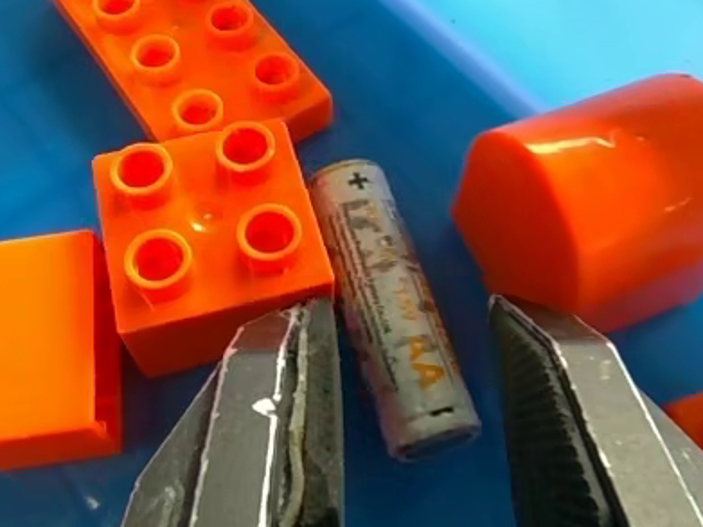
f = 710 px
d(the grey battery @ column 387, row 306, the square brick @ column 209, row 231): 0.028 m
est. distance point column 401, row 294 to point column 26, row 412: 0.053 m
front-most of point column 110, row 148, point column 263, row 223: point column 263, row 223
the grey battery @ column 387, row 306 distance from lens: 0.102 m
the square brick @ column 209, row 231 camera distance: 0.100 m
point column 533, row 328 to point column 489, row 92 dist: 0.066 m
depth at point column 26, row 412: 0.091 m
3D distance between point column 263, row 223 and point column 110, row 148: 0.045 m
